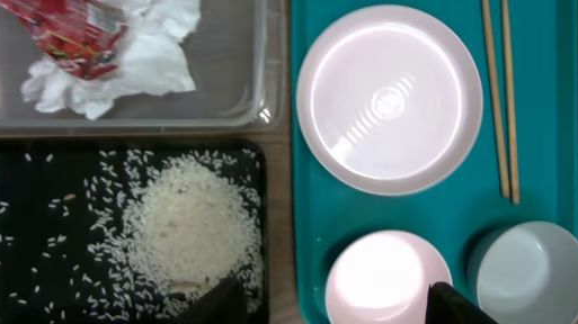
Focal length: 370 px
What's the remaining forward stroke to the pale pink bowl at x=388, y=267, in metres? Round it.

0.22 m.

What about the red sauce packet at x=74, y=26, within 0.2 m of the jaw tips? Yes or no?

No.

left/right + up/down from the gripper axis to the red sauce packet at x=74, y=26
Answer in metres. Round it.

0.22 m to the left / 0.05 m up.

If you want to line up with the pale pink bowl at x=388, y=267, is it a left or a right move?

Right.

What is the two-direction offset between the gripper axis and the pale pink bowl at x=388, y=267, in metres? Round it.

0.05 m to the right / 0.18 m down.

